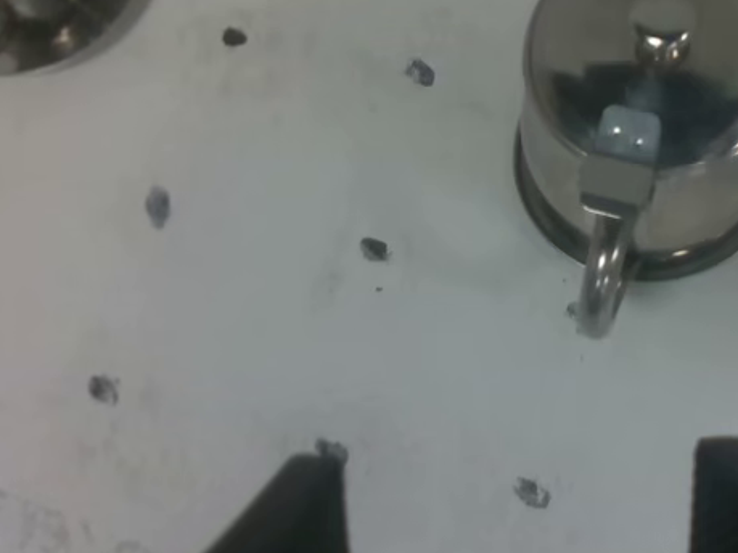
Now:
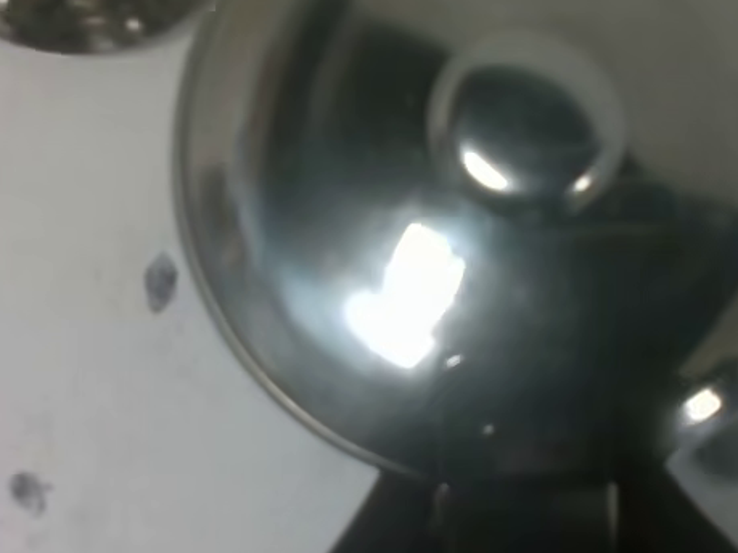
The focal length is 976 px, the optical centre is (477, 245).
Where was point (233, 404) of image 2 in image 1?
[244, 270]
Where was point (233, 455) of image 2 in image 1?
[255, 307]
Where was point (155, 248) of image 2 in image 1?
[154, 177]
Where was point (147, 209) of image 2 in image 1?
[140, 152]
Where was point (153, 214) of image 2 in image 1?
[146, 154]
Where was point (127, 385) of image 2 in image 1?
[161, 282]
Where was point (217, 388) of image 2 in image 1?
[228, 262]
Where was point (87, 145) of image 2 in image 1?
[87, 123]
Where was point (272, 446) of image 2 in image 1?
[282, 291]
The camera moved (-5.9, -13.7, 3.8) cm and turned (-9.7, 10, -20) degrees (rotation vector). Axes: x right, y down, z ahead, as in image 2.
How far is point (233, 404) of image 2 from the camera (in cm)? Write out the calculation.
Same point in image 1: (244, 270)
Lens distortion: small
With the camera's turn undone = (244, 270) rotated by (9.7, -10, 20) degrees = (87, -16)
Disparity in y = -16 - 404 = -420 px
Pixels from centre = -16 - 245 = -261 px
Depth = (focal length * move down - pixels from centre * move ahead) / disparity = (976 * (-13.7) - (-261) * 3.8) / (-420) = (-13371.2 - (-991.8)) / (-420) = -12379.4 / (-420) = 29.5 cm
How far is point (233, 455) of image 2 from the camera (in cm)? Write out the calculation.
Same point in image 1: (255, 307)
Lens distortion: small
With the camera's turn undone = (255, 307) rotated by (9.7, -10, 20) degrees = (87, 27)
Disparity in y = 27 - 455 = -428 px
Pixels from centre = 27 - 245 = -218 px
Depth = (focal length * move down - pixels from centre * move ahead) / disparity = (976 * (-13.7) - (-218) * 3.8) / (-428) = (-13371.2 - (-828.4)) / (-428) = -12542.8 / (-428) = 29.3 cm
